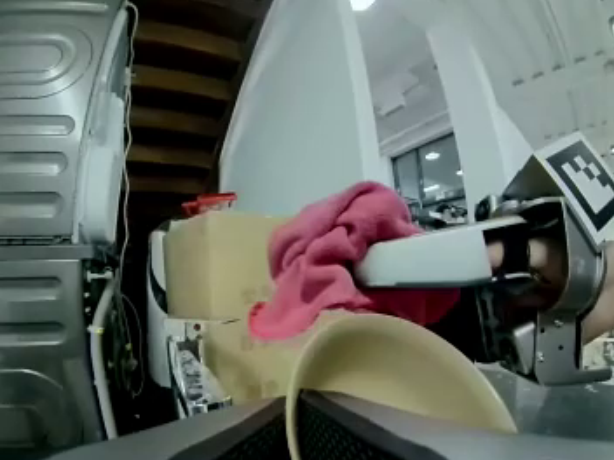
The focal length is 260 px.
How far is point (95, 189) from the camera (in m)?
0.507
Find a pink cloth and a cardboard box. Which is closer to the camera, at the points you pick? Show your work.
Pink cloth: pixel (318, 248), depth ≈ 14.5 cm
Cardboard box: pixel (217, 255), depth ≈ 38.1 cm
Depths: 14.5 < 38.1
Closer: pink cloth
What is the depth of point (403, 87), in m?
3.847
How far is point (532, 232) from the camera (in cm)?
12.0
